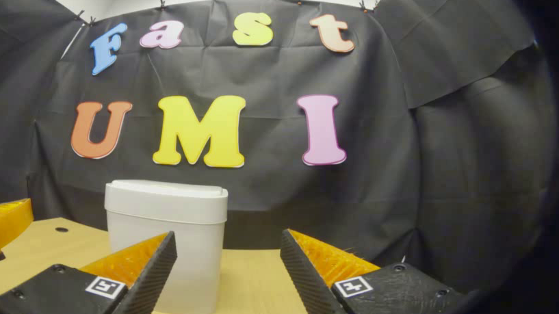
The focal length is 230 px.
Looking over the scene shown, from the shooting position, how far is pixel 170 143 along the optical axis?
750 mm

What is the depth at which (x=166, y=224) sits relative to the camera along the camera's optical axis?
28.1 centimetres

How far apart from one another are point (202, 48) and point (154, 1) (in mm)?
1275

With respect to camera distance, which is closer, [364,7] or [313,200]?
[313,200]

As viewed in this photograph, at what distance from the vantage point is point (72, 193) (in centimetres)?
61.9

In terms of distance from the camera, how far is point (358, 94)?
818 millimetres

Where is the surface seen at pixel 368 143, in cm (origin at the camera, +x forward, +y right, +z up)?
(81.1, 35.4, 5.3)

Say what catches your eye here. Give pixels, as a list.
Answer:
- bench [240,310]

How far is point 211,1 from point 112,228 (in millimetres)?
1270

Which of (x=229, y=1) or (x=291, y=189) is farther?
(x=229, y=1)

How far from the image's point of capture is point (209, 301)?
302 mm

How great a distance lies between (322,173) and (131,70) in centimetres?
97.5

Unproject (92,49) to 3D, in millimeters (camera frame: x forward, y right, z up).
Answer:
(732, -1006, 682)

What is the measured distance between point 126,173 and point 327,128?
2.625ft

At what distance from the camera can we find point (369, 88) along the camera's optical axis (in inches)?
32.53

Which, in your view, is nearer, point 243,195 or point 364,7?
point 243,195

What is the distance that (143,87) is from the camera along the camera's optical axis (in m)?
0.761

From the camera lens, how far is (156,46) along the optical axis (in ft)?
2.606
